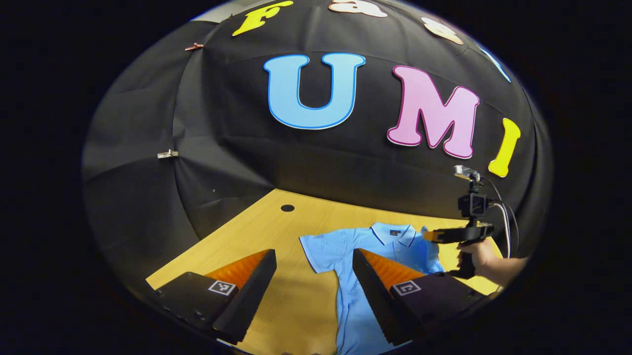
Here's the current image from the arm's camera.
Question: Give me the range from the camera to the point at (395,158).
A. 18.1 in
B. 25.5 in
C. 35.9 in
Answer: A

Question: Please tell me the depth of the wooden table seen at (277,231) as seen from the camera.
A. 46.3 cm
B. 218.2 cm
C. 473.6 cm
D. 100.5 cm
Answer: A

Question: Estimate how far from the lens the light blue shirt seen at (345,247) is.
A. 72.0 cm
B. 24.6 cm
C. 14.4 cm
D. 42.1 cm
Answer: D

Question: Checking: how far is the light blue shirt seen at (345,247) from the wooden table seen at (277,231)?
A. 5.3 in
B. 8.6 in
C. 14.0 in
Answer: B

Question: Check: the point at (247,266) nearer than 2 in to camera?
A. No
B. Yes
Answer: A

